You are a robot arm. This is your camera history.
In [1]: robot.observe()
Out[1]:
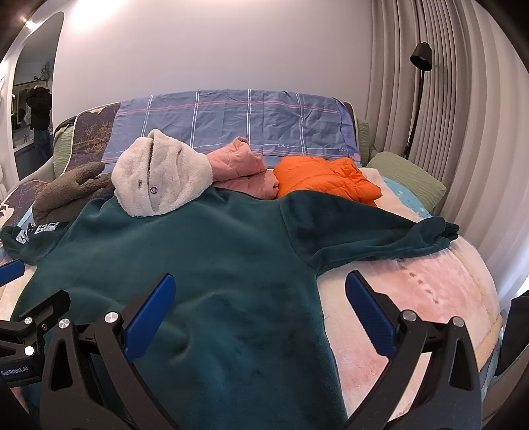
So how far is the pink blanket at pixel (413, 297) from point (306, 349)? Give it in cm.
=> My estimate is 18.6 centimeters.
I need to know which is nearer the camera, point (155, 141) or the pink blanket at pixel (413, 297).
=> The closer one is the pink blanket at pixel (413, 297).
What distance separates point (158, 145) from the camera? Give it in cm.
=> Estimated at 37.8 centimeters.
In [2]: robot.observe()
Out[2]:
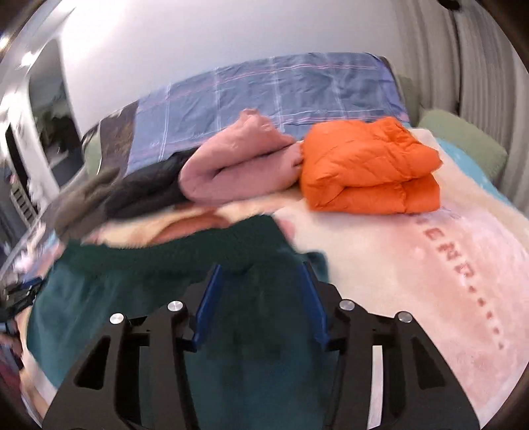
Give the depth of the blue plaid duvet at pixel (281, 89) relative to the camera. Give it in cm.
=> Roughly 84.7 centimeters.
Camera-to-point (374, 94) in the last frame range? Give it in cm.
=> About 77.6 centimeters.
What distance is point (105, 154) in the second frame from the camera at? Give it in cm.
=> Its depth is about 102.7 centimeters.
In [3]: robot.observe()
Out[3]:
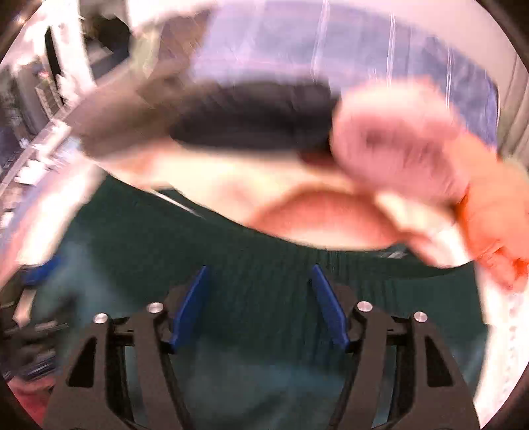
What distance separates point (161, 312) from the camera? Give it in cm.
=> Approximately 6.7 centimeters.
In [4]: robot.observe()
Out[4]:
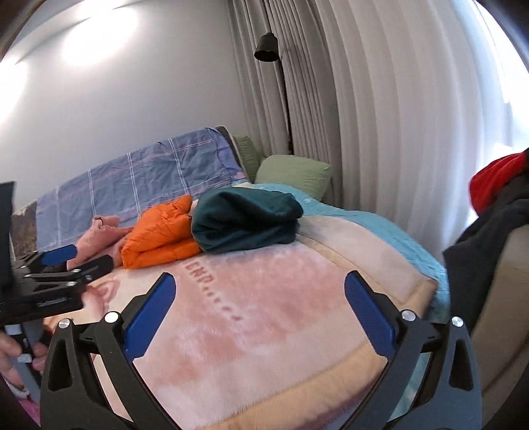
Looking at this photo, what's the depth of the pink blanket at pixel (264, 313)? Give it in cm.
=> That's 23.3 centimeters.
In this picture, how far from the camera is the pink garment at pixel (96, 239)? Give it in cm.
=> The depth is 42.7 centimeters.
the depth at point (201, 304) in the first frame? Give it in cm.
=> It's about 21.5 centimeters away.
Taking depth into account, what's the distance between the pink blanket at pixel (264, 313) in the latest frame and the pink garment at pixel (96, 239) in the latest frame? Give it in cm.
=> Looks like 51.7 centimeters.
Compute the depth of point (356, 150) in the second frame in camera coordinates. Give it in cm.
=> 24.6 centimeters or so.
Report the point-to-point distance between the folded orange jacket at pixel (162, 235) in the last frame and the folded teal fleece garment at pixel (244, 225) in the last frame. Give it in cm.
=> About 19.3 centimeters, straight-line.
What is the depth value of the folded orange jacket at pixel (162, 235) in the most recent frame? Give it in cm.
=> The folded orange jacket at pixel (162, 235) in the most recent frame sits about 41.3 centimeters away.
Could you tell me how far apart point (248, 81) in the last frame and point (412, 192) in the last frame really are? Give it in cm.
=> ~142.2 centimeters
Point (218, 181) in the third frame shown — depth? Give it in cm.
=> Looks like 24.2 centimeters.
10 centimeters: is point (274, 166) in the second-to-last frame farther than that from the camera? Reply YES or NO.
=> YES.
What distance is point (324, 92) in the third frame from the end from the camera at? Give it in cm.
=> 82.1 centimeters.
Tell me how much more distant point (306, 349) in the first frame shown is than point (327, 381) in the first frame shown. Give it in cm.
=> About 3.1 centimeters further away.
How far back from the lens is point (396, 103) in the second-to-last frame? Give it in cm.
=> Somewhere near 18.5 centimeters.
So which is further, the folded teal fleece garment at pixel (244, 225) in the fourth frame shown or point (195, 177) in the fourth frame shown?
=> Point (195, 177) in the fourth frame shown, I'd say.
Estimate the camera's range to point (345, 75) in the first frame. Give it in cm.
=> Roughly 117.8 centimeters from the viewpoint.
